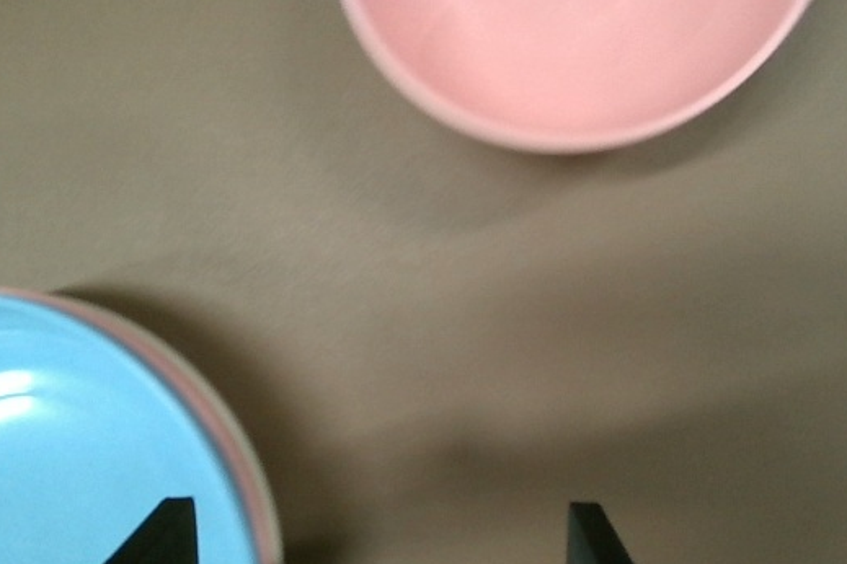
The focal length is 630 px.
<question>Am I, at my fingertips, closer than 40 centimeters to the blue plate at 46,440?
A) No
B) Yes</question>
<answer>B</answer>
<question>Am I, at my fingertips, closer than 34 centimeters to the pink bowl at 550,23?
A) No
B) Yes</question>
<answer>B</answer>
